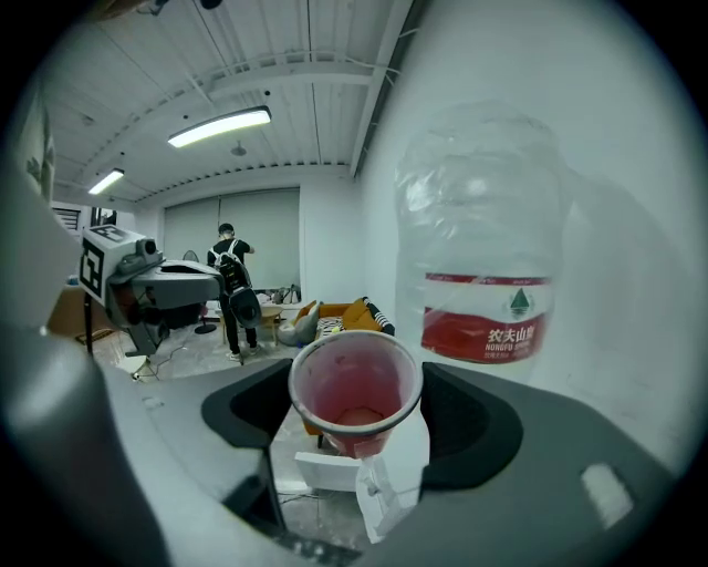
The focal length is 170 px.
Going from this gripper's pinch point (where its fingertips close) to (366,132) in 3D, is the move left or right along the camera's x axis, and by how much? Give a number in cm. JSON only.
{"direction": "right", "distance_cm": 11.8}

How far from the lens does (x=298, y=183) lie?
2503 mm

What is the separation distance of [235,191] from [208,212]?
747 millimetres

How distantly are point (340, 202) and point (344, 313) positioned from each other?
1.794 metres

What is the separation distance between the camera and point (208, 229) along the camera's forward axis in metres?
2.535

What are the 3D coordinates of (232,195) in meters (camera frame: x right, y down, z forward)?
(-2.330, -1.560, 2.536)

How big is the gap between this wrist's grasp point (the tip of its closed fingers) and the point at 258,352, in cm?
223.0

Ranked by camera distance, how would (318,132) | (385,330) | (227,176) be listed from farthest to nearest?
(227,176) > (318,132) > (385,330)

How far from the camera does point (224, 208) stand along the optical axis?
254.0 centimetres

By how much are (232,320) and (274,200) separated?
2163 mm

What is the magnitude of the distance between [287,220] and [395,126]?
2317mm

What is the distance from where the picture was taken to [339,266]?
8.931 feet

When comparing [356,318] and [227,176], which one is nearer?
[356,318]

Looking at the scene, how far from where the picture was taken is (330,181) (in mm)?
2554

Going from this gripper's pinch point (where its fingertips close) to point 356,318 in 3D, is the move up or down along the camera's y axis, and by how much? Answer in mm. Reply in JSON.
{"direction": "down", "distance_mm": 360}

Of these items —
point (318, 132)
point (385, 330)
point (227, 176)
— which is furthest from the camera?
point (227, 176)

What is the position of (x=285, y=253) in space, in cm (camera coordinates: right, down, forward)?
(-124.5, -44.6, 280.0)

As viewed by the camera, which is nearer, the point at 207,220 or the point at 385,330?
the point at 385,330

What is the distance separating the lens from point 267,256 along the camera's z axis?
9.087 ft

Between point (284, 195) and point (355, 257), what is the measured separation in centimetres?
169.7

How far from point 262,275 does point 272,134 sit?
2.230 meters

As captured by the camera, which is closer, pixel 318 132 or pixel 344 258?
pixel 318 132

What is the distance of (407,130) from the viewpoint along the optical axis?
2.685 ft

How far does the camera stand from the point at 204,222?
2.502 m

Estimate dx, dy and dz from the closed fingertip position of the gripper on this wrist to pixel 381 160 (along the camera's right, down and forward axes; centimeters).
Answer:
(24.3, -119.3, 130.2)

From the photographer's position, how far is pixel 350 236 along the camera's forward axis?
2.685m

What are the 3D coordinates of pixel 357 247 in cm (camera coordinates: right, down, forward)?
(2.0, -50.6, 270.8)
